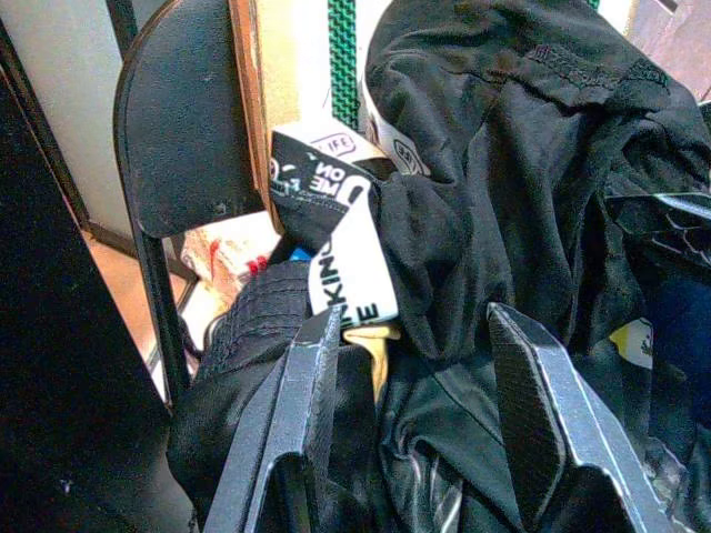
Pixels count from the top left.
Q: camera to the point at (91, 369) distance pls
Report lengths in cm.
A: 28.0
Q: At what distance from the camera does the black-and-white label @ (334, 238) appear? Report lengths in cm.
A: 17.7
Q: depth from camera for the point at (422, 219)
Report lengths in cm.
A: 16.4
